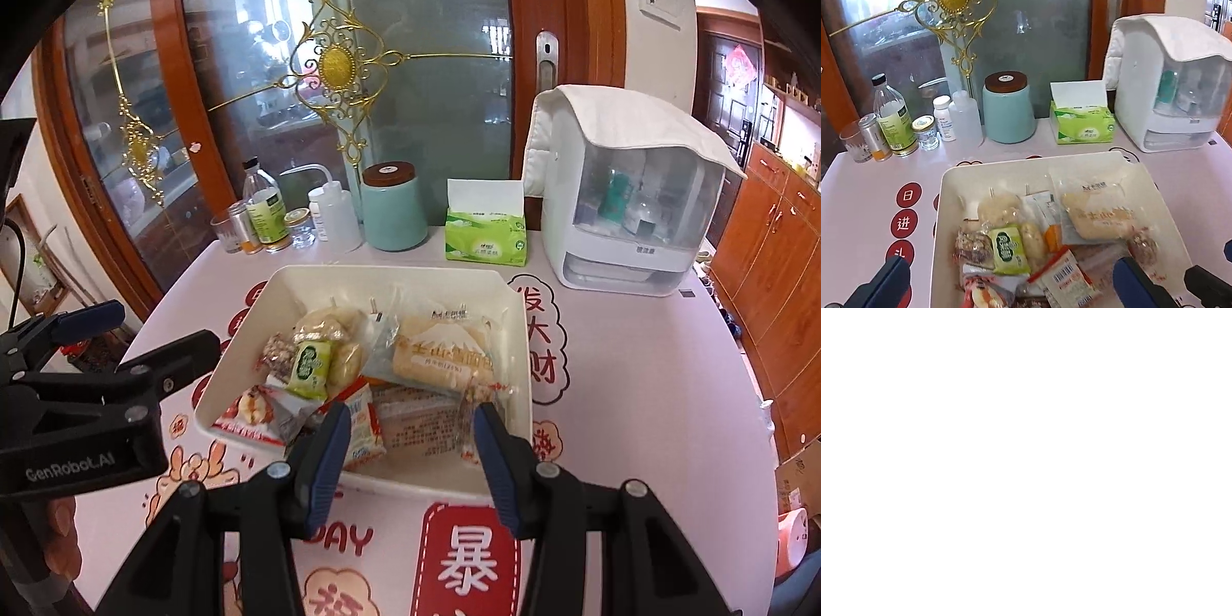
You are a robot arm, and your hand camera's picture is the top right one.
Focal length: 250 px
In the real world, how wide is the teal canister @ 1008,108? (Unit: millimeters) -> From the image, the width of the teal canister @ 1008,108 is estimated at 102 millimeters.
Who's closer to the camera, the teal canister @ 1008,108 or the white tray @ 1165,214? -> Of the teal canister @ 1008,108 and the white tray @ 1165,214, the one in front from the camera's view is the white tray.
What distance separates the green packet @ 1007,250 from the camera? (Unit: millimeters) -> The distance between the camera and the green packet @ 1007,250 comes out to 317 millimeters.
